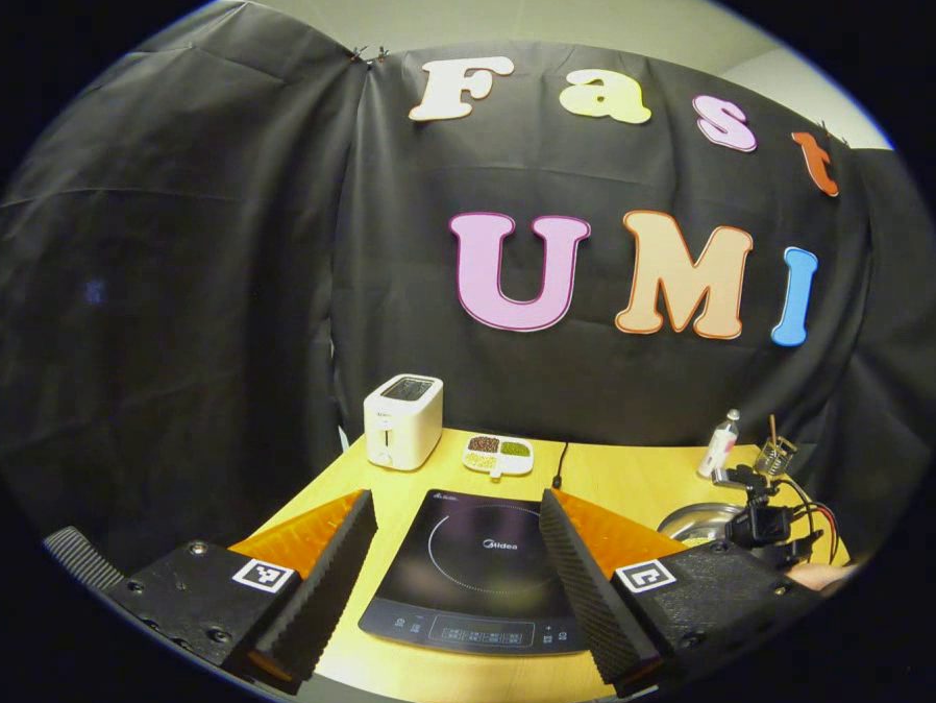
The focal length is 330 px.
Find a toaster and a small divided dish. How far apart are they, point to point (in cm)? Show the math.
Toaster: pixel (403, 420), depth ≈ 61.6 cm
Small divided dish: pixel (499, 455), depth ≈ 70.9 cm
Gap across the image ≈ 22.8 cm
Depth gap = 70.9 - 61.6 = 9.3 cm
Total distance = √(gap across the image² + depth gap²) = √(22.8² + 9.3²) = 24.6 cm
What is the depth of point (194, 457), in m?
0.49
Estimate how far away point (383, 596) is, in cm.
29.1
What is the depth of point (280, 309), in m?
0.71
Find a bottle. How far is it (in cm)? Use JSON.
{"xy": [719, 444], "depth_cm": 53.4}
